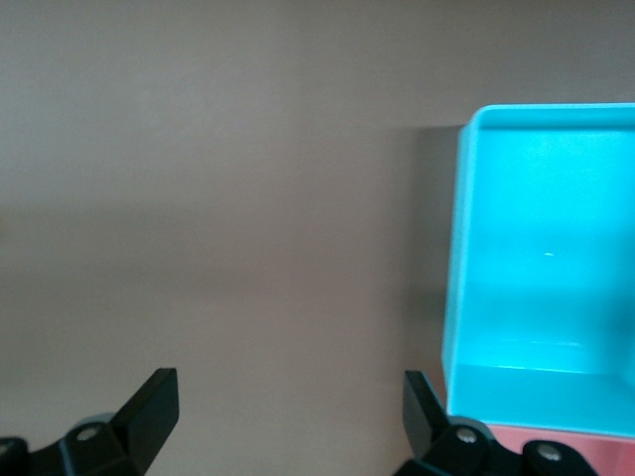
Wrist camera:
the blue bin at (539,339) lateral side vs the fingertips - Right
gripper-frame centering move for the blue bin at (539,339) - Right by 28.7 centimetres and down by 10.1 centimetres
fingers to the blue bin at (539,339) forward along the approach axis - 29.9 centimetres
